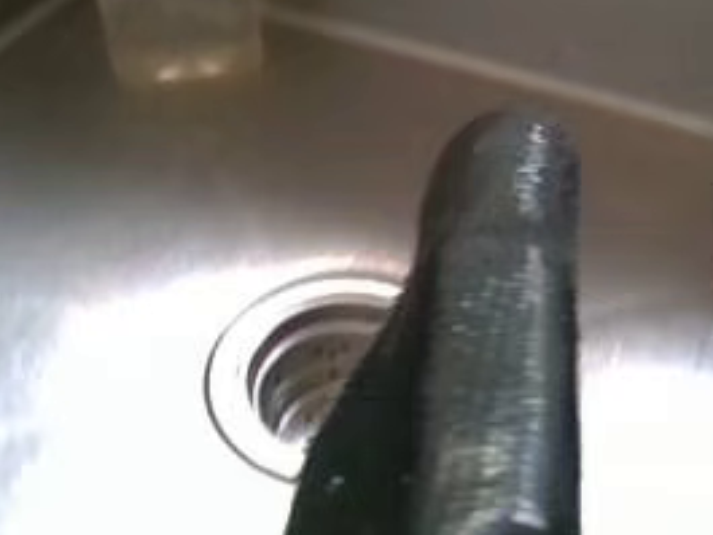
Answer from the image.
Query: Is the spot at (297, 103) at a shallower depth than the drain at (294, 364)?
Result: No.
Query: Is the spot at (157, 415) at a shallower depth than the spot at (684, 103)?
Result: Yes.
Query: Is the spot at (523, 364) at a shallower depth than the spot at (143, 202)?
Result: Yes.
